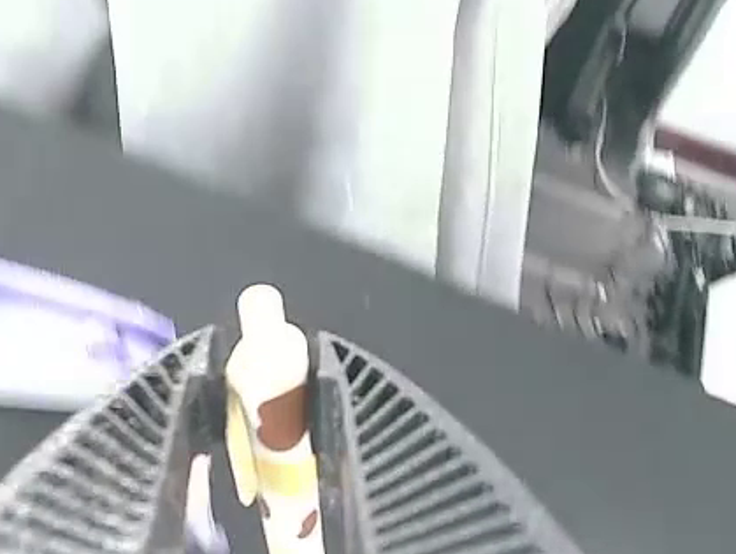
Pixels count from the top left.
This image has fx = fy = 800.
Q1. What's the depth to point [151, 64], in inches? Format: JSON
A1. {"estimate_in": 23.8}

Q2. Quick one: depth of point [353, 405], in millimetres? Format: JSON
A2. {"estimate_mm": 112}

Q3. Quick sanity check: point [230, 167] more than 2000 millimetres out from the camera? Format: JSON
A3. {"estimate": false}

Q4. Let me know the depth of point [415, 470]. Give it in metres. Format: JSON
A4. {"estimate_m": 0.100}

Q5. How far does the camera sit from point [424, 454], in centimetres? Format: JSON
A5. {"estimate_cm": 10.2}

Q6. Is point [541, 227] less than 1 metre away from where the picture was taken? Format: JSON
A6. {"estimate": false}

